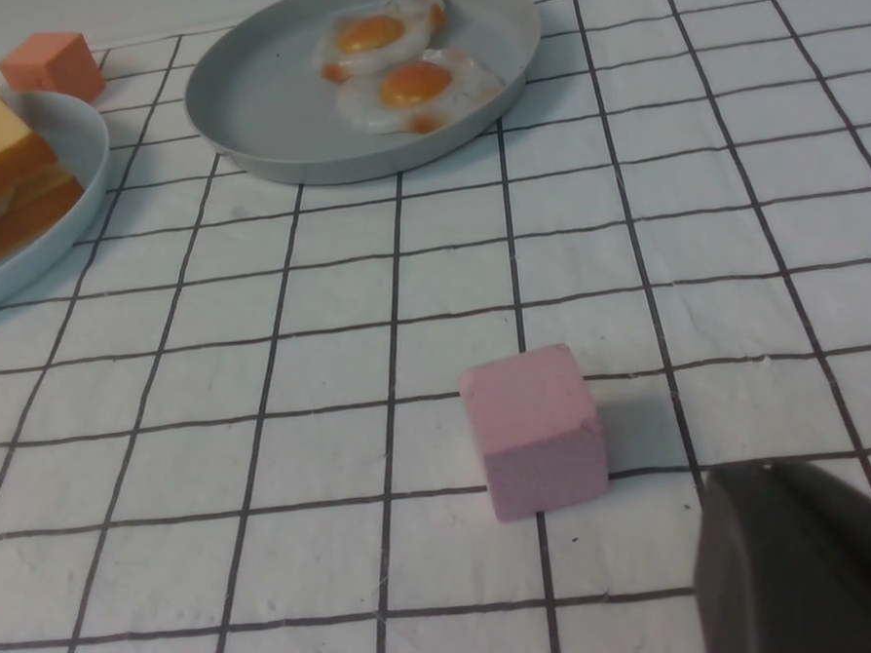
> Were both items moved onto the same ray from the camera without changing their distances, which would be the occluder, the pink cube located at column 537, row 432 or the orange cube located at column 48, row 64?
the pink cube
> To bring the orange cube located at column 48, row 64 toward the pink cube located at column 537, row 432, should the gripper drag it rightward in the image?
yes
> Suppose the image is rotated 180 degrees. Which of the pink cube located at column 537, row 432 or the orange cube located at column 48, row 64 would end up nearer the bottom edge?
the orange cube
> Would the pink cube located at column 537, row 432 need a longer hook than the orange cube located at column 48, row 64 to pull it in to the camera?
no
> Sorting the orange cube located at column 48, row 64 and the pink cube located at column 537, row 432 by pixel x in ascending order, which comes first, the orange cube located at column 48, row 64 or the pink cube located at column 537, row 432?
the orange cube
> Cutting away the image from the top down, is the orange cube located at column 48, row 64 gone before the pink cube located at column 537, row 432?
yes
